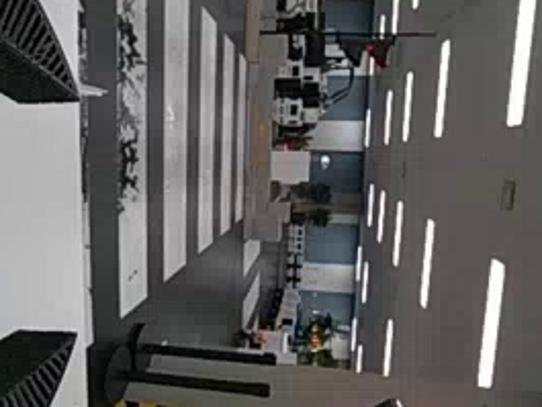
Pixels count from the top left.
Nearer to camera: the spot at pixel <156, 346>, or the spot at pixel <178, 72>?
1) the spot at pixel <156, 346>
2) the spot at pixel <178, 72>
1
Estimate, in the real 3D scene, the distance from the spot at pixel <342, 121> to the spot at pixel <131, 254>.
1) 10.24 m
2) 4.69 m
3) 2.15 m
1
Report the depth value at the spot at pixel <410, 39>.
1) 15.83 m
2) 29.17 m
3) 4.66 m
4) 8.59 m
4
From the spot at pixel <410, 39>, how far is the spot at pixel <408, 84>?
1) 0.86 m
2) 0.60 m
1
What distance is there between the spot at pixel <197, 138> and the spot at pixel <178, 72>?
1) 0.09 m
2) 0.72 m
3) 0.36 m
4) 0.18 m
2
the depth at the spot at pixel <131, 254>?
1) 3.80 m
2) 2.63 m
2
